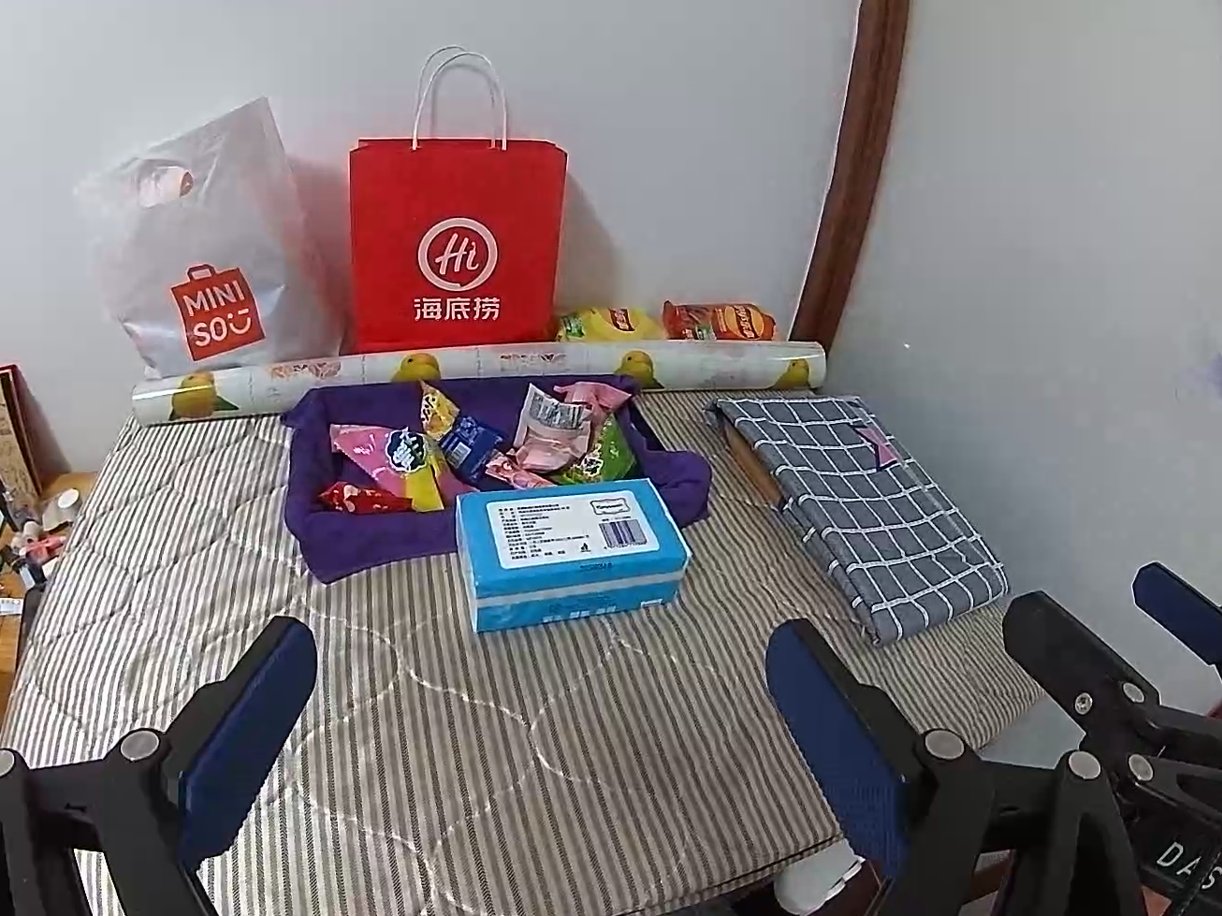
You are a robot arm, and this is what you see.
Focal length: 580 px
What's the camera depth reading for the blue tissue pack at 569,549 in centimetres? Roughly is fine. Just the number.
39
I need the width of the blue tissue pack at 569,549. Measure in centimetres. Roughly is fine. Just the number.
10
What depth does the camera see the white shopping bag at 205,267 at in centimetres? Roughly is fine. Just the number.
48
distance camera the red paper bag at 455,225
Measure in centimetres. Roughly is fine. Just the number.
56
